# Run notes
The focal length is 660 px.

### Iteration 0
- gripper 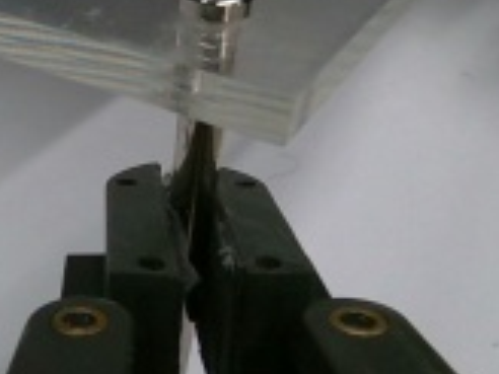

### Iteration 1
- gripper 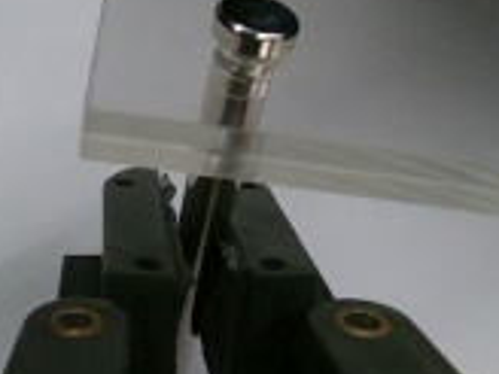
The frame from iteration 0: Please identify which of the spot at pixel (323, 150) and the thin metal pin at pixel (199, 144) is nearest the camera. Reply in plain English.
Of the spot at pixel (323, 150) and the thin metal pin at pixel (199, 144), the one in front from the camera's view is the thin metal pin at pixel (199, 144).

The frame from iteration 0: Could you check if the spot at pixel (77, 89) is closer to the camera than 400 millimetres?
Yep

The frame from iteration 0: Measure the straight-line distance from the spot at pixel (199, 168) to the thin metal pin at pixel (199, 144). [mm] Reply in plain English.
Measured point to point, the spot at pixel (199, 168) and the thin metal pin at pixel (199, 144) are 4 millimetres apart.

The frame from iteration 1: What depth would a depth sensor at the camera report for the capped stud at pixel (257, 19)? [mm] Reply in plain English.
The z-distance from the camera to the capped stud at pixel (257, 19) is 81 millimetres.

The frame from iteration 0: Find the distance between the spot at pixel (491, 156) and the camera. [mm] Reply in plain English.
By my estimate, the spot at pixel (491, 156) is 247 millimetres from the camera.

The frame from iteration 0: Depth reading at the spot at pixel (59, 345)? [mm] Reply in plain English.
The range from the camera to the spot at pixel (59, 345) is 66 millimetres.

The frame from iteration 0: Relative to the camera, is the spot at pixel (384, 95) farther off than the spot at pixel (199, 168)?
Yep

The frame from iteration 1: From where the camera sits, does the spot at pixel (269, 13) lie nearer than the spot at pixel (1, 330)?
Yep

